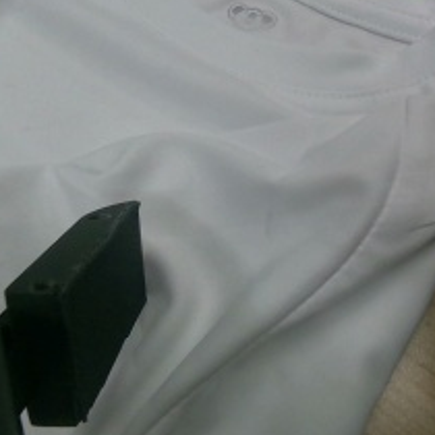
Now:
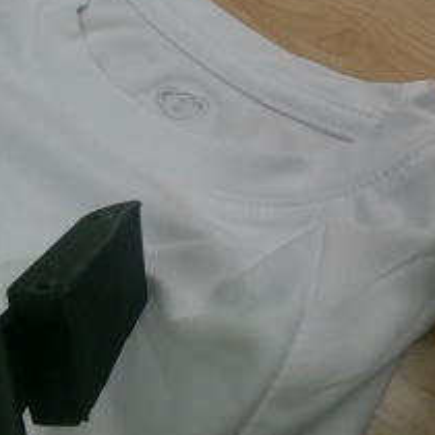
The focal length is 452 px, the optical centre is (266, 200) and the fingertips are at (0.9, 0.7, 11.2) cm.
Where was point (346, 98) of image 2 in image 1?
[405, 5]
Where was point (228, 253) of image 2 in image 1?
[311, 128]
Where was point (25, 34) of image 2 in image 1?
out of view
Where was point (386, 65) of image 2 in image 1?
out of view
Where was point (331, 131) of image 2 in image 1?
[392, 35]
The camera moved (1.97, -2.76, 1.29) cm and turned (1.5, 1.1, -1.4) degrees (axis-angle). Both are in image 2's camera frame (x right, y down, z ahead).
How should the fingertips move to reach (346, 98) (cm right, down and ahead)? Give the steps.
Same point in image 1: (405, 5)
Lens distortion: small
With the camera's turn undone = (405, 5) rotated by (-1.5, -1.1, 1.4) degrees = (399, 23)
Parallax in y = 23 - 98 = -75 px
Pixels from centre = 23 - 200 = -177 px
Depth = (focal length × move down - pixels from centre × move ahead) / parallax = (452 × (-2.76) - (-177) × 1.29) / (-75) = (-1247.52 - (-228.33)) / (-75) = -1019.19 / (-75) = 13.6 cm
Right of the camera = (x - centre x) × depth / focal length = (346 - 266) × 13.6 / 452 = 2.4 cm
Down from the camera = (y - centre y) × depth / focal length = (98 - 200) × 13.6 / 452 = -3.1 cm
Offset = (right, down, depth) - fingertips = (2.4, -3.1, 13.6) - (0.9, 0.7, 11.2) = (1.5, -3.8, 2.4) cm
If I closed now, would that point be between the fingertips? no
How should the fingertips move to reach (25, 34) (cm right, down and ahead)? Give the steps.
Same point in image 1: out of view, so can't triangulate
Depth ≈ 15.2 cm
Right of the camera ≈ -8.2 cm
Down from the camera ≈ -5.7 cm
Offset = (right, down, depth) - fingertips = (-8.2, -5.7, 15.2) - (0.9, 0.7, 11.2) = (-9.1, -6.4, 4.0) cm
If I closed now, would that point be between the fingertips? no
